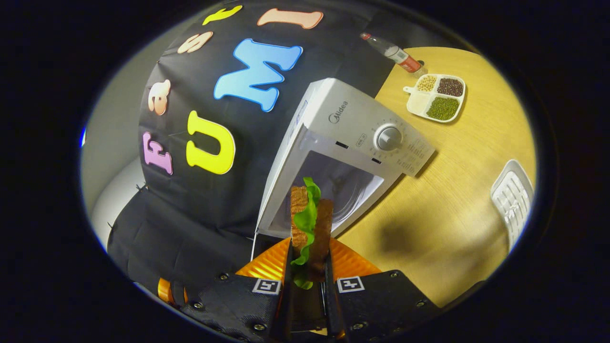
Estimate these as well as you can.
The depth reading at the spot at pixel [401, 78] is 0.348 metres.
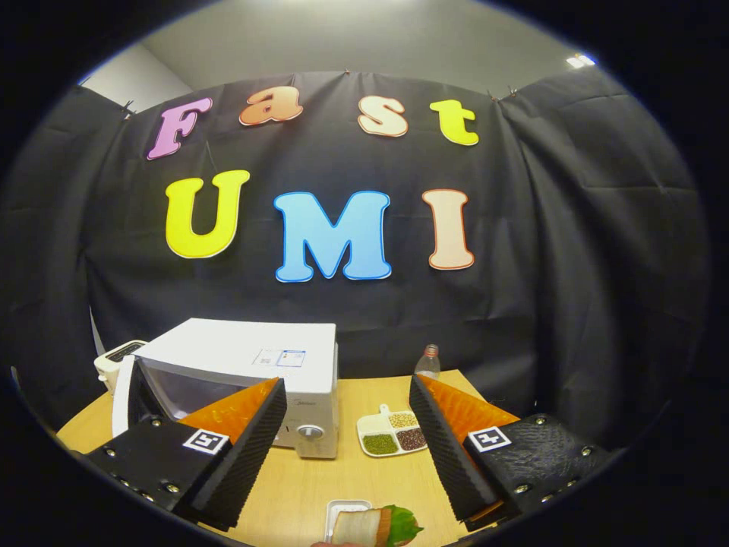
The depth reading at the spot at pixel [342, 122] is 0.673 metres.
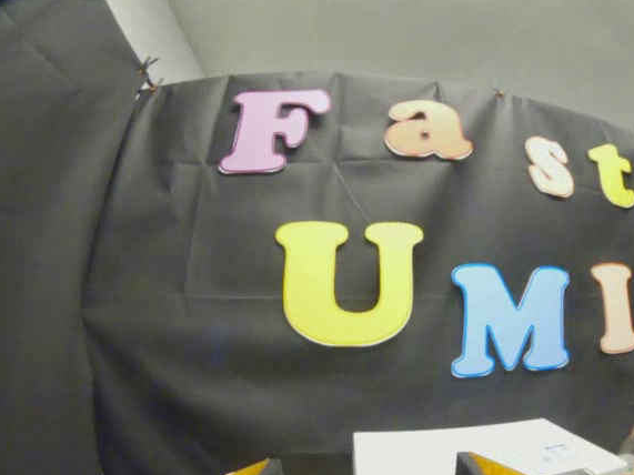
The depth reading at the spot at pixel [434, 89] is 1.051 metres.
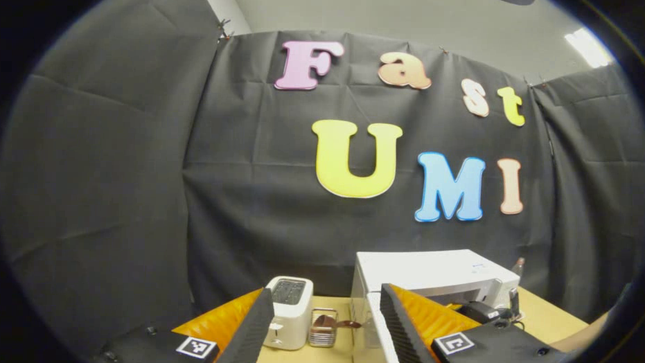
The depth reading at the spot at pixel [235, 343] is 0.067 metres.
